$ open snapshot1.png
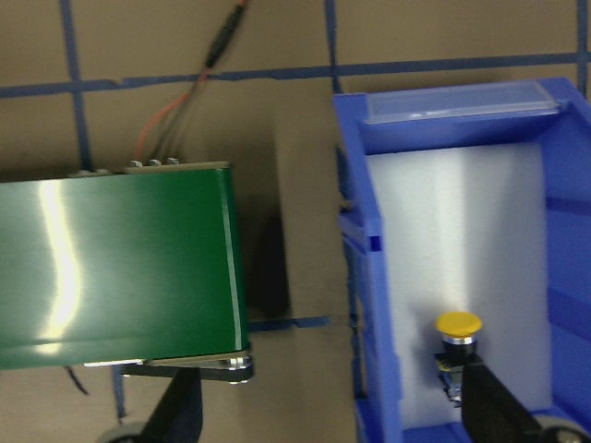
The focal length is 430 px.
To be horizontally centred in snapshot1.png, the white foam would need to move left.
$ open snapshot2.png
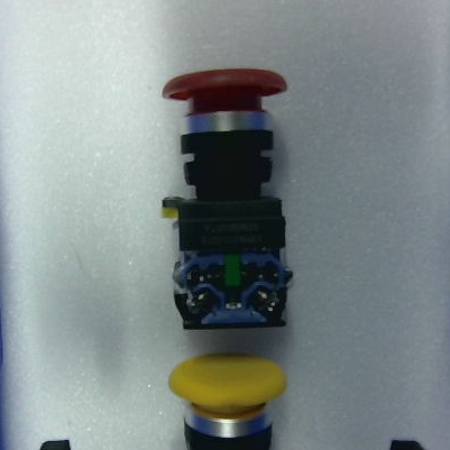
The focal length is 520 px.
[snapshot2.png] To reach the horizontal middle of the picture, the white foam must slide right.
